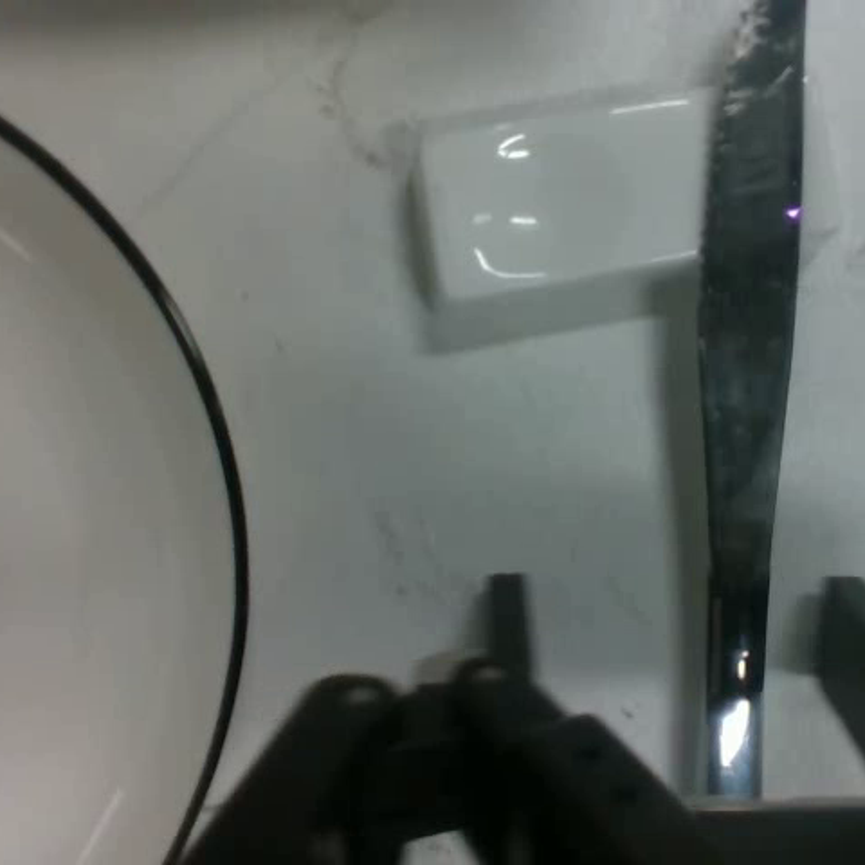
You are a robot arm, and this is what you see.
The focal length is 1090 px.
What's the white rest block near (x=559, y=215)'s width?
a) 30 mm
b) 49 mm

b)

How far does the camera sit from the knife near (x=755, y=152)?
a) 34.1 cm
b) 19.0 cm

b)

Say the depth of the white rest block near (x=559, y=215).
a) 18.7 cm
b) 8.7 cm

a)

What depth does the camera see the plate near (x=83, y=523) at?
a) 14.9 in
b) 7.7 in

b)

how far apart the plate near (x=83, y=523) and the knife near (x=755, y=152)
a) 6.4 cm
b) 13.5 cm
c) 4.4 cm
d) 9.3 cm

b)

